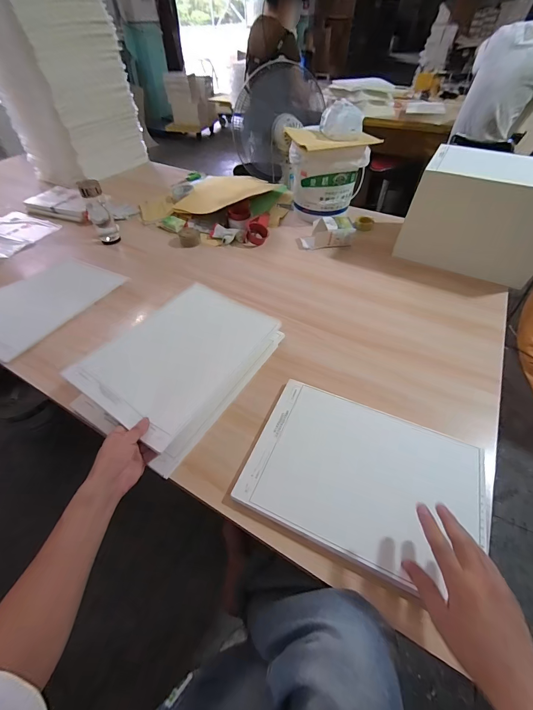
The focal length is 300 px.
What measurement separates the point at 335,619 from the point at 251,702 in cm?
19.1

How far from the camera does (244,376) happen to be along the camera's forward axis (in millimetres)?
606

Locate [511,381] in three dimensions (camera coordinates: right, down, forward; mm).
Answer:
(1268, 135, 1535)

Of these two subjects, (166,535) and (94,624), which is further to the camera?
(166,535)

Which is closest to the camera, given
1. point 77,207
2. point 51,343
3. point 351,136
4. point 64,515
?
point 64,515

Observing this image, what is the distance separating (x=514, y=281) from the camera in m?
0.828

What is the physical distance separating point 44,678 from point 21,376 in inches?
20.29

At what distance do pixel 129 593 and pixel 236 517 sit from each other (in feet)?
2.958

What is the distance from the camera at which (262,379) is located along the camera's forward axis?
0.718m

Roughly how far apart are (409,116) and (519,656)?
111.52 inches

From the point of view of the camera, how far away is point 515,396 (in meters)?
1.502

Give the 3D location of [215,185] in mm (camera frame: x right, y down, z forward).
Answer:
(-202, -678, 1183)

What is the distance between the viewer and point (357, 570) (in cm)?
43.1

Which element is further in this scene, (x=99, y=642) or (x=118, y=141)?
(x=118, y=141)

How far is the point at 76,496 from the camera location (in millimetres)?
410

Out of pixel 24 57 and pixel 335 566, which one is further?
pixel 24 57

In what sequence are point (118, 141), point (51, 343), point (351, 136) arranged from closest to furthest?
point (51, 343) < point (351, 136) < point (118, 141)

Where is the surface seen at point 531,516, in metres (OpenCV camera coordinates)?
(1.109, 0.676, 1.243)

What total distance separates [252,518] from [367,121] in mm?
2472

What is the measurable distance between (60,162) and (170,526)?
1.496 m

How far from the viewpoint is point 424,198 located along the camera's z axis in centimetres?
82.1

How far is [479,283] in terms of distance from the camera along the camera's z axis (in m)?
0.869

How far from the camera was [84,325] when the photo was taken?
75.2 centimetres
